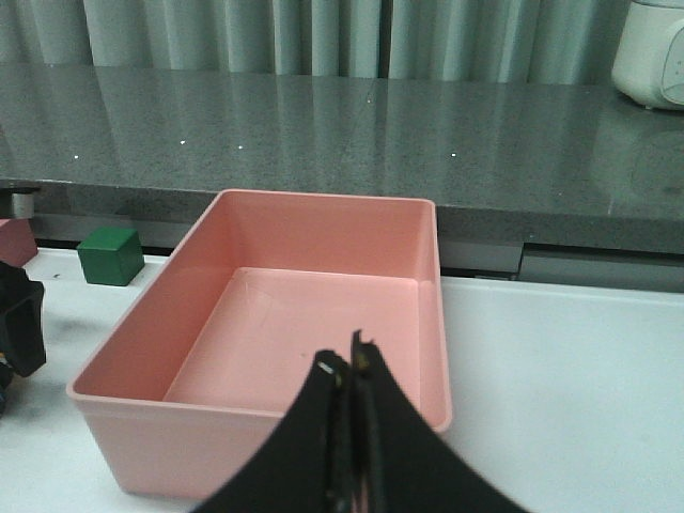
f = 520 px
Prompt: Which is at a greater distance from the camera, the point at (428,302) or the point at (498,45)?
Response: The point at (498,45) is more distant.

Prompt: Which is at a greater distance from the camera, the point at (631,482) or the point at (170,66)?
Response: The point at (170,66) is more distant.

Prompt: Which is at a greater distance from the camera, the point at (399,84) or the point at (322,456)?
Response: The point at (399,84) is more distant.

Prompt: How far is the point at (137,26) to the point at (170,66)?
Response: approx 0.13 m

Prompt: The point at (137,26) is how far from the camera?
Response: About 1.20 m.

